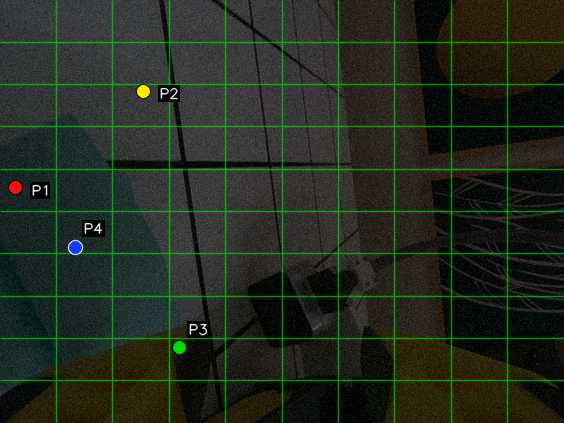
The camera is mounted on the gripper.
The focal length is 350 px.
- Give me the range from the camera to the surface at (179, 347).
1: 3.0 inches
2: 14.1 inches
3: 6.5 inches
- 1
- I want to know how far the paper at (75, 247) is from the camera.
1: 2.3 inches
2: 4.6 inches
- 2
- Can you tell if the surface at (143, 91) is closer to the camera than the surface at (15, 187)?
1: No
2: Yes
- 1
